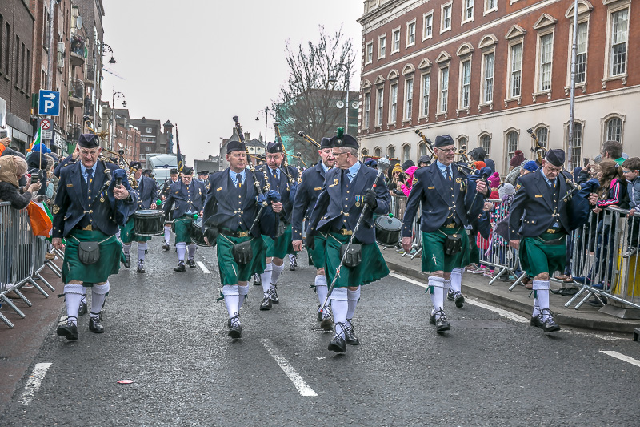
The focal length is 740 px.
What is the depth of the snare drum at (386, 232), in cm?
815.6
